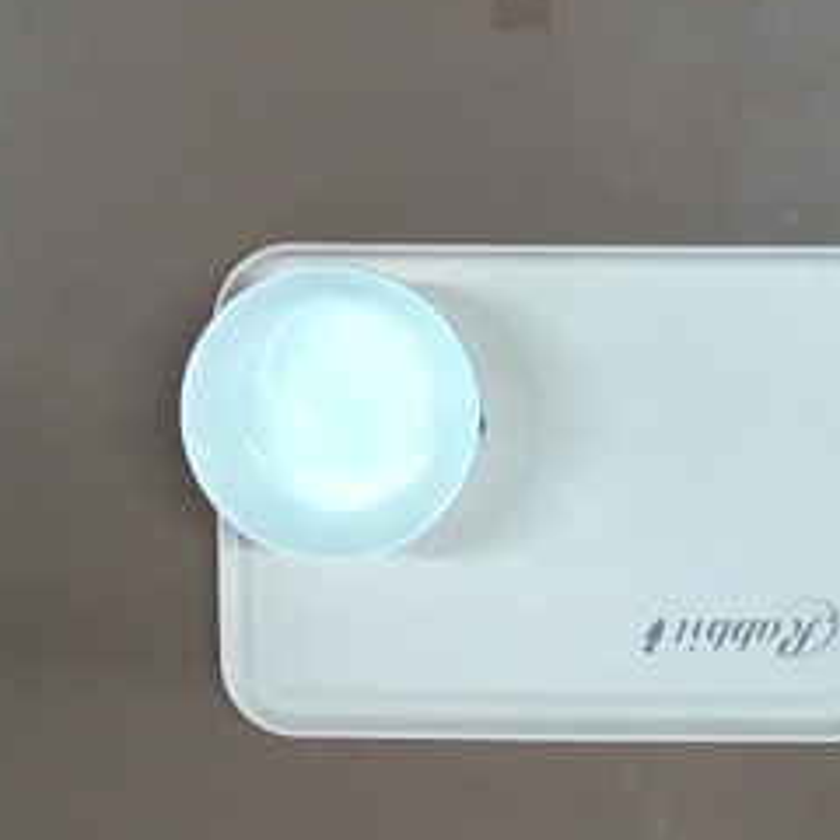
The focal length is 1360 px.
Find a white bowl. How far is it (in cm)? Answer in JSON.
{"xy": [330, 414], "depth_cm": 57.8}
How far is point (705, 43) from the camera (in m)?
0.570
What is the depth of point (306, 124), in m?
0.578
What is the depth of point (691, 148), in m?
0.576
